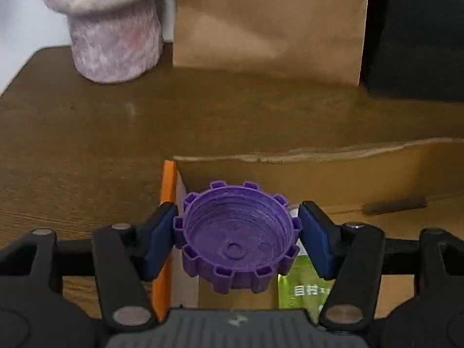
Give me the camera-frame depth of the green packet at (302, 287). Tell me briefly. It's roughly 19.0 cm from the lens.
